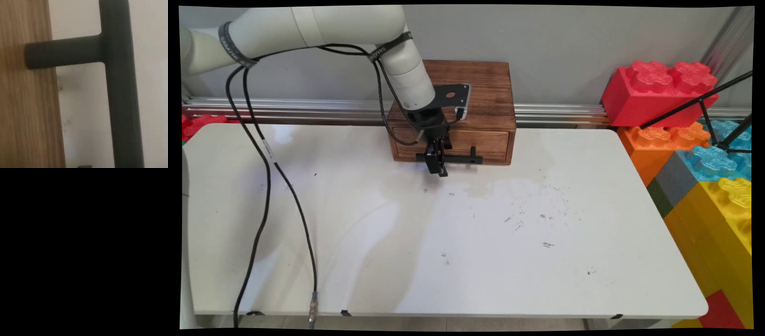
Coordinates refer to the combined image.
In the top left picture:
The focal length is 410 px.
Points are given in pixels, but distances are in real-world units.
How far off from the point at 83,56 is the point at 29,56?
1.10 inches

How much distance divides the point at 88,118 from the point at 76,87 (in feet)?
0.077

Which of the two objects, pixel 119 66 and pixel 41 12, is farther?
pixel 41 12

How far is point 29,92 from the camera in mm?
213

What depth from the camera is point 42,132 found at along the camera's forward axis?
0.745 ft

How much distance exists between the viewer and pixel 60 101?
28.8 cm

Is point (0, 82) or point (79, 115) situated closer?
point (0, 82)

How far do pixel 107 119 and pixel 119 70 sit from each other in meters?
0.088

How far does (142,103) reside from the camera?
279 millimetres

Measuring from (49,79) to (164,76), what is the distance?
8.0cm

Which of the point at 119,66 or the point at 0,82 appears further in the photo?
the point at 119,66

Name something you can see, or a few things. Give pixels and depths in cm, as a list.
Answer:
- handle (119, 112): 20.0 cm

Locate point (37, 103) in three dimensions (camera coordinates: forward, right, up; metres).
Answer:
(0.224, -0.025, -0.011)

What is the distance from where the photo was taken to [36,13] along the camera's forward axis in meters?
0.246

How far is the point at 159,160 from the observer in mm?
277

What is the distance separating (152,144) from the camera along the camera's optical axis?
0.278 metres

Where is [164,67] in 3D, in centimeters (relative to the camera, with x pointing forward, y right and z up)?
(27.7, 5.5, 1.1)

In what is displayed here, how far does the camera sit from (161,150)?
0.277m
